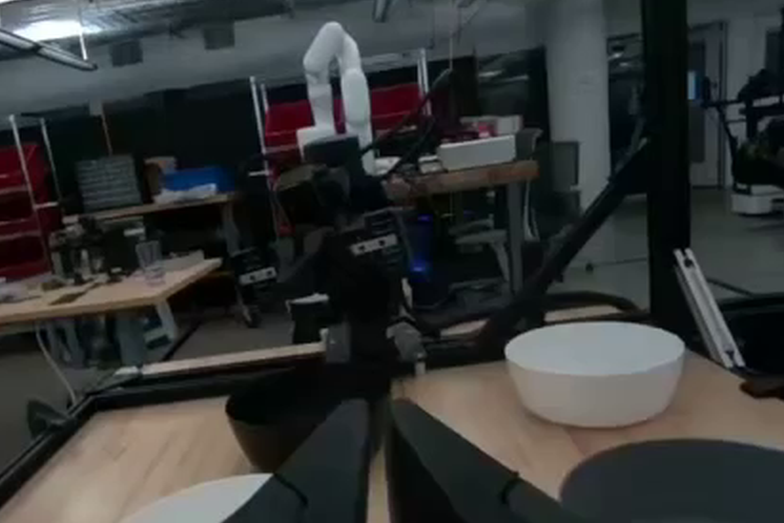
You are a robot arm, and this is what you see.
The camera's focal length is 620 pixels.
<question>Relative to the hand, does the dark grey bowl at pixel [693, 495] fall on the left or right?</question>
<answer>right</answer>
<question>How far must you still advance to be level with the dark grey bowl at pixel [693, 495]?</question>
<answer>Around 0.237 m forward.</answer>
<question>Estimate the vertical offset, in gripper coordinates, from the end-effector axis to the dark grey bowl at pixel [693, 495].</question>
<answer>Move 0.180 m down.</answer>
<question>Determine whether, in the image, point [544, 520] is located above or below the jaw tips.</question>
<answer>In the image, point [544, 520] is below the jaw tips.</answer>
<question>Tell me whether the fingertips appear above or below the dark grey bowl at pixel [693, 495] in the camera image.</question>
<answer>In the camera image, the fingertips are above the dark grey bowl at pixel [693, 495].</answer>
